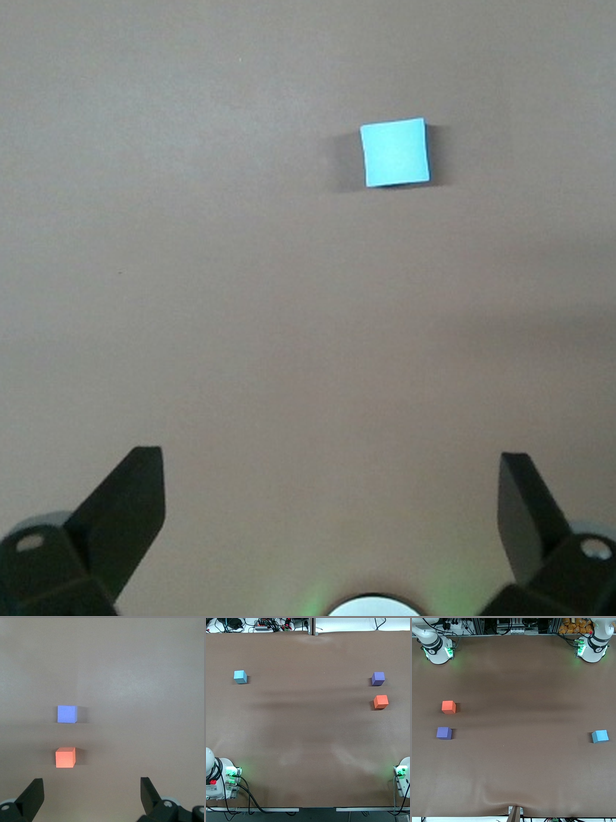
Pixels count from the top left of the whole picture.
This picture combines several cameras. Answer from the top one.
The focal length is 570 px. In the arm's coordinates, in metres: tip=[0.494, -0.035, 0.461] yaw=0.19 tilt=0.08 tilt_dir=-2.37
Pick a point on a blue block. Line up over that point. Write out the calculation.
Blue block: pixel (394, 153)
Spot straight below the gripper: (386, 271)
Offset right in the picture ≈ 0.012 m
Offset up in the picture ≈ 0.122 m
Picture right, in the arm's axes = (cos(yaw), sin(yaw)) = (cos(0.19), sin(0.19)) = (0.982, 0.189)
Picture up, in the arm's axes = (-sin(yaw), cos(yaw)) = (-0.189, 0.982)
Move = offset right × picture right + offset up × picture up = 0.012 × (0.982, 0.189) + 0.122 × (-0.189, 0.982) = (-0.011, 0.122) m
New position = tip + move = (0.494, -0.035) + (-0.011, 0.122) = (0.483, 0.087) m
Length of the move = √((-0.011)² + 0.122²) = 0.122 m
Already lined up (within 0.02 m)? 0.122 ≥ 0.02, so no
